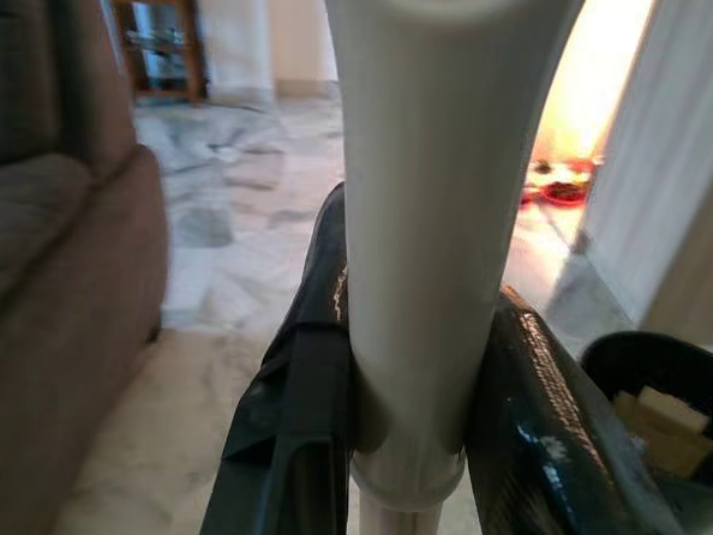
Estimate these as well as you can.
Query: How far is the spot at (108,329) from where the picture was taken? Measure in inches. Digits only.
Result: 32.9
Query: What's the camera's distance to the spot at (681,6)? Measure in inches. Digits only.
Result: 38.9
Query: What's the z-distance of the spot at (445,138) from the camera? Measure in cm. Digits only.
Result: 6.0
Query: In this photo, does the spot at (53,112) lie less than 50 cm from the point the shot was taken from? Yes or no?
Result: No.
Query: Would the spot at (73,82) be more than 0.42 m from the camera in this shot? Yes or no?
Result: Yes.
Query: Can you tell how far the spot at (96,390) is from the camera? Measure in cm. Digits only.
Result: 81.3
